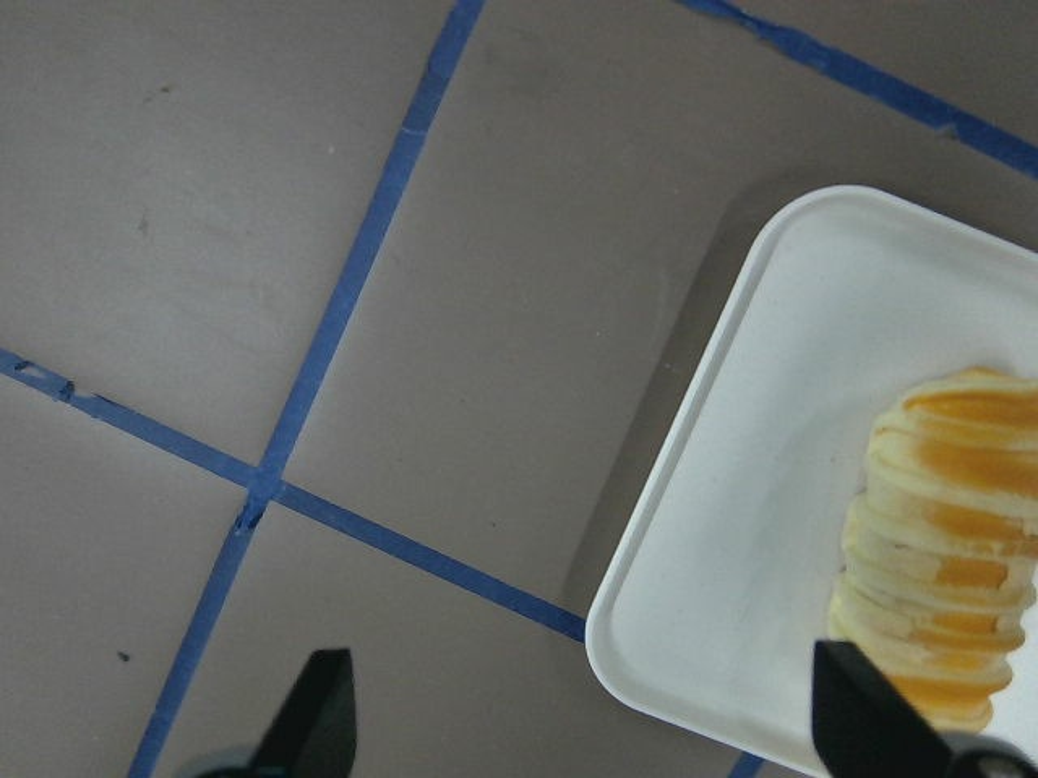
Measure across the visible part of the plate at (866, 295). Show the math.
True size ~ 22.1 cm
Opposite edges: (704, 734), (937, 216)
Apparent size = sqrt((937 - 704)**2 + (734 - 216)**2) = 568 px
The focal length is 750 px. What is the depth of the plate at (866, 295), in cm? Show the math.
Distance from the camera = focal length * true size / apparent size = 750 * 22.1 / 568 = 29.2 cm
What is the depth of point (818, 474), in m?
0.295
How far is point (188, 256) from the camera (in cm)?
29.6
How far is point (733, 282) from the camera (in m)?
0.285
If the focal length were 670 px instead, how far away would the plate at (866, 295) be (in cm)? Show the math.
Distance from the camera = focal length * true size / apparent size = 670 * 22.1 / 568 = 26.1 cm
